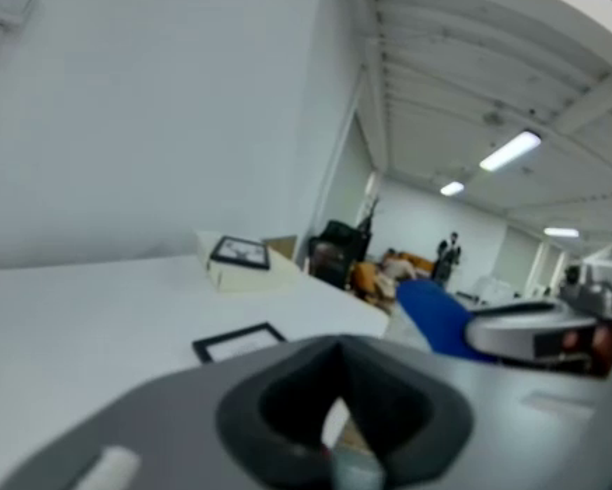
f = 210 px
Operator: Between the spot at (355, 171) and the spot at (514, 179), how far is it in metres?
Robot: 2.72 m
Operator: Between the spot at (314, 347) and the spot at (332, 294), what's the distance in metres?
Robot: 0.57 m
Operator: From the camera's point of view, how much farther is the spot at (355, 171) than the spot at (310, 142) in metres?
Robot: 1.74 m
